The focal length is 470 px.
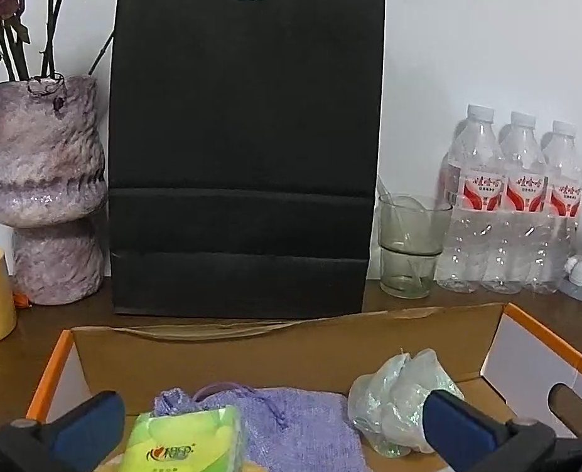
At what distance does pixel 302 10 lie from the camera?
0.40m

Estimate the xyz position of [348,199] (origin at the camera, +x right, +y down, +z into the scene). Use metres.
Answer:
(0.054, -0.035, 0.442)

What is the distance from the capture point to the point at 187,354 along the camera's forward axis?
0.30m

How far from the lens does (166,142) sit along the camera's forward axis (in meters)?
0.42

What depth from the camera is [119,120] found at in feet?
1.35

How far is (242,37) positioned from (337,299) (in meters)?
0.27

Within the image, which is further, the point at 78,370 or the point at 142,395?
the point at 142,395

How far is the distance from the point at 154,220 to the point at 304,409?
235 mm

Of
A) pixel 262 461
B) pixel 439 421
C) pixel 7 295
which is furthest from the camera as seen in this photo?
pixel 7 295

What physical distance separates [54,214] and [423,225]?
15.42 inches

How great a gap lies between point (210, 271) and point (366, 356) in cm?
19.3

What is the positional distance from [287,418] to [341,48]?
0.32m

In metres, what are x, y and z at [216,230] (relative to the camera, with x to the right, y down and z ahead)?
(-0.070, -0.006, 0.445)

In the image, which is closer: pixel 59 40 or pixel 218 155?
pixel 218 155

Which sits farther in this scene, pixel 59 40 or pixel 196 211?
pixel 59 40

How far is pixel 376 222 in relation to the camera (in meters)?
0.55

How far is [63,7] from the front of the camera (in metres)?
0.47

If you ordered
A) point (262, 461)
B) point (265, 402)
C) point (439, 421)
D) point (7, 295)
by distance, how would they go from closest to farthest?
point (439, 421) < point (262, 461) < point (265, 402) < point (7, 295)

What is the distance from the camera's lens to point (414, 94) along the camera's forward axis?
20.98 inches

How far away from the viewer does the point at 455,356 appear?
1.150 ft

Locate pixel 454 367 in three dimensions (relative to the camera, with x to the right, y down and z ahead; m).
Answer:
(0.133, 0.105, 0.354)

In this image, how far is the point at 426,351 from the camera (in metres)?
0.27

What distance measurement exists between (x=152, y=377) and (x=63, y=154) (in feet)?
0.82
